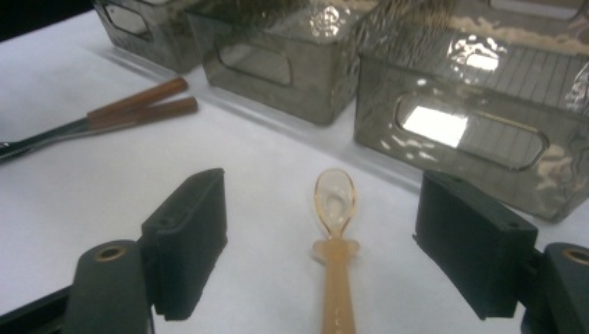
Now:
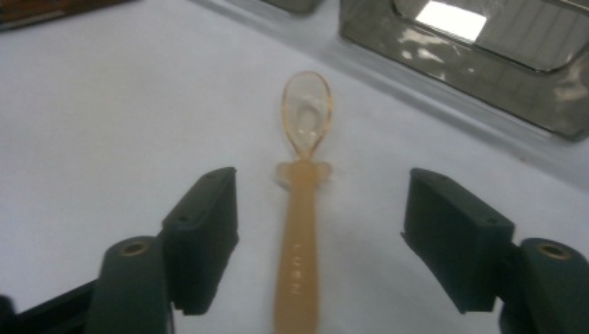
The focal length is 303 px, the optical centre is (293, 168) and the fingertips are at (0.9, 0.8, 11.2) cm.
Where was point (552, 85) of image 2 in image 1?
[526, 179]
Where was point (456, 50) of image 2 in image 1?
[447, 153]
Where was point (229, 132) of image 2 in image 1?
[270, 216]
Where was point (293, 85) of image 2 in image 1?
[323, 179]
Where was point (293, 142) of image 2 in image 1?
[325, 224]
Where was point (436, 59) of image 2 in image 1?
[433, 159]
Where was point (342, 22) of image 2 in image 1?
[356, 131]
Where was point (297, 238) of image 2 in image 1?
[336, 303]
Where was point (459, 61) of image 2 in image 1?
[450, 161]
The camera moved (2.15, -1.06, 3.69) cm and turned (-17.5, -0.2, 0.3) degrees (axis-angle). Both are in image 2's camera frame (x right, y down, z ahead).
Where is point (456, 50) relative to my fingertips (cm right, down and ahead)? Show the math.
Same point in image 1: (447, 153)
Lens distortion: small
Without the rotation = (447, 153) rotated by (17.5, 0.2, -0.3) degrees = (458, 55)
Parallax in y = 55 - 50 = 5 px, too small to triangulate
Depth ~ 15.4 cm
Right of the camera = (x - centre x) * depth / focal length = (456 - 293) * 15.4 / 303 = 8.3 cm
Down from the camera = (y - centre y) * depth / focal length = (50 - 168) * 15.4 / 303 = -6.0 cm
From the fingertips = (right, down, depth) - fingertips = (8.3, -6.0, 15.4) - (0.9, 0.8, 11.2) = (7.4, -6.8, 4.2) cm
Between the fingers? no
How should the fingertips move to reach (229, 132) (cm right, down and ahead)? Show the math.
Same point in image 1: (270, 216)
Lens distortion: small
Without the rotation = (270, 216) rotated by (17.5, 0.2, -0.3) degrees = (271, 123)
Parallax in x = 271 - 229 = 42 px
Pixels from centre = 271 - 293 = -22 px
Depth = (focal length * move right - pixels from centre * move ahead) / parallax = (303 * 2.15 - (-22) * 3.69) / 42 = (651.45 - (-81.18)) / 42 = 732.63 / 42 = 17.4 cm
Right of the camera = (x - centre x) * depth / focal length = (229 - 293) * 17.4 / 303 = -3.7 cm
Down from the camera = (y - centre y) * depth / focal length = (132 - 168) * 17.4 / 303 = -2.1 cm
From the fingertips = (right, down, depth) - fingertips = (-3.7, -2.1, 17.4) - (0.9, 0.8, 11.2) = (-4.6, -2.9, 6.2) cm
Between the fingers? no
